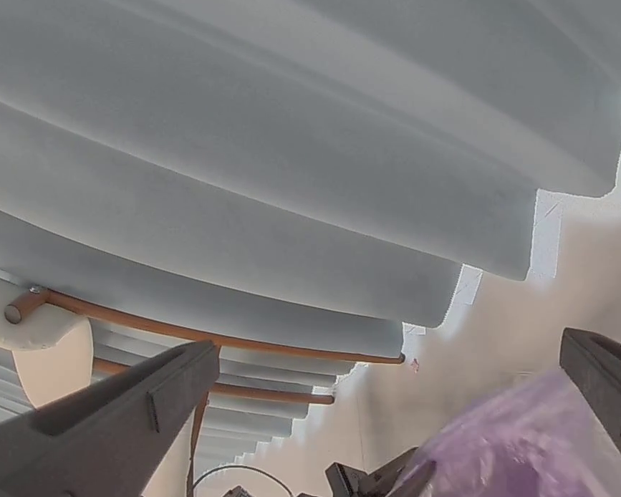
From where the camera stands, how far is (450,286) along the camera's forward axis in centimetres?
64.0

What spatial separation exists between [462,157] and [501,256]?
147mm

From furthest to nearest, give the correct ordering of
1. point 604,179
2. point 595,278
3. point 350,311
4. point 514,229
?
point 350,311 → point 514,229 → point 595,278 → point 604,179

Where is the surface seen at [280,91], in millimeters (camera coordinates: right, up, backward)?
(-35, 159, -363)

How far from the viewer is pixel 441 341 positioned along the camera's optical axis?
678 mm

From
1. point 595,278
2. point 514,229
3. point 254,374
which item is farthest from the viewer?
point 254,374

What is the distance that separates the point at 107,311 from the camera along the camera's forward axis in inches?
23.71

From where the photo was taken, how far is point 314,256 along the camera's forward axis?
1.819 feet

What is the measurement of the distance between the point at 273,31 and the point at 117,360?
838mm

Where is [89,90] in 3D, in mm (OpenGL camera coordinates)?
(-213, 134, -310)

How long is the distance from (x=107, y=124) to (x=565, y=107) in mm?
460

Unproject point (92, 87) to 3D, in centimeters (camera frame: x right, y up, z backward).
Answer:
(-21.1, 13.8, -31.1)

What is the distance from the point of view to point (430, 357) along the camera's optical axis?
0.697 meters

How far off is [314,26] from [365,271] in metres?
0.405

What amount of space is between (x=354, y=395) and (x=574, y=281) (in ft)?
2.112

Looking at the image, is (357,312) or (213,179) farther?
(357,312)

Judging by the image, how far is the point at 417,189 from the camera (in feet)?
1.362

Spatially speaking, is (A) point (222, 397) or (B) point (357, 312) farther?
(A) point (222, 397)

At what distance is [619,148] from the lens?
0.349m

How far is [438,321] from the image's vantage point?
659 mm

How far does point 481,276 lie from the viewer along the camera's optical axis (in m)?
0.614

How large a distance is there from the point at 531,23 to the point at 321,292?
0.457 m

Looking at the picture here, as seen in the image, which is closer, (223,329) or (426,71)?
(426,71)
